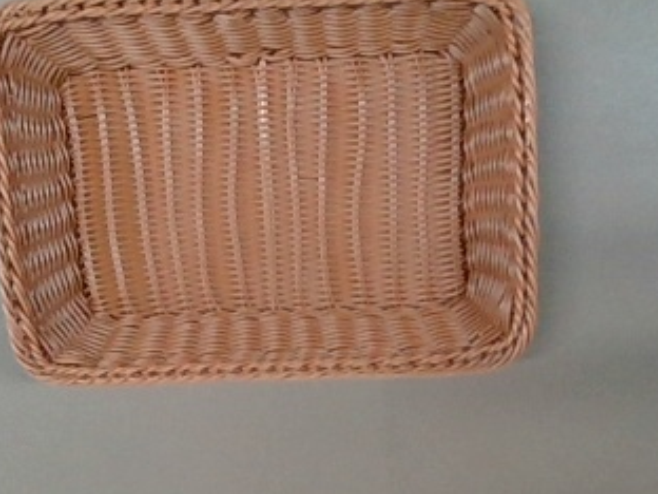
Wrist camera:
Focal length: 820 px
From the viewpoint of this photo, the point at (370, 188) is 0.576 m away.
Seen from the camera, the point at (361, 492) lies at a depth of 0.600 m.
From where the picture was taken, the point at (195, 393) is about 0.596 m away.
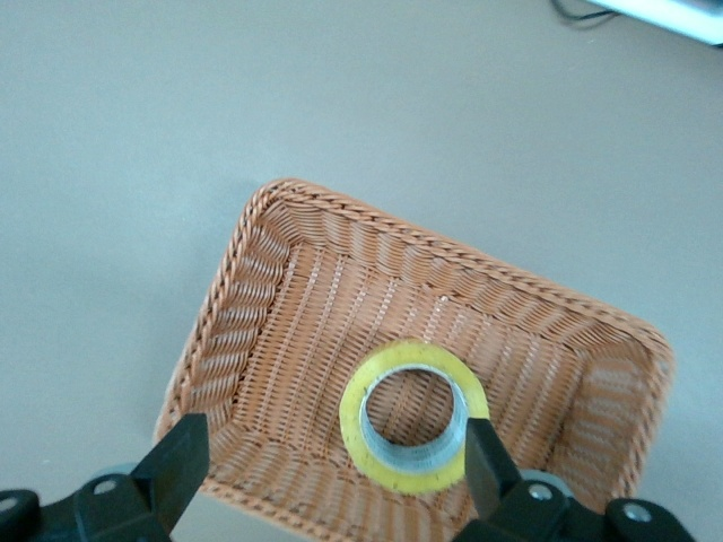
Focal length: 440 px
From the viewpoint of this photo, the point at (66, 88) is 0.402 m away.
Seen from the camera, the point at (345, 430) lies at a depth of 0.332 m.
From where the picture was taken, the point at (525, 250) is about 0.388 m away.
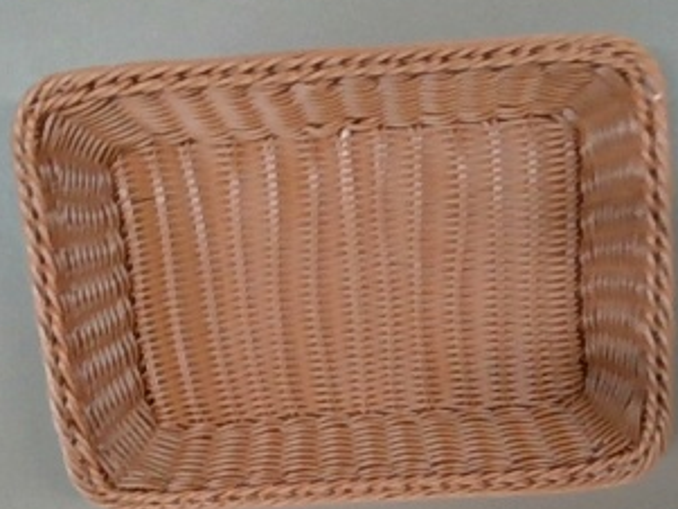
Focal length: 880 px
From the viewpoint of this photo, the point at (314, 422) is 0.539 m away.
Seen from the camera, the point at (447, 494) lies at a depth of 0.485 m.
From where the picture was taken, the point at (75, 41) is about 0.536 m away.
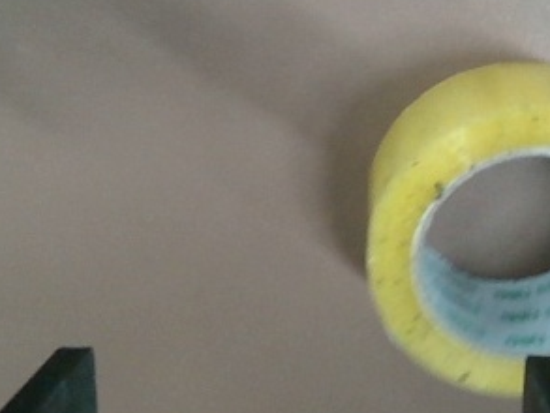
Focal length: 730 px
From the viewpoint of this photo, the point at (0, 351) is 0.335 m away.
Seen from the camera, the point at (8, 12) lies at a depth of 0.267 m.
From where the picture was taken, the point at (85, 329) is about 0.324 m away.
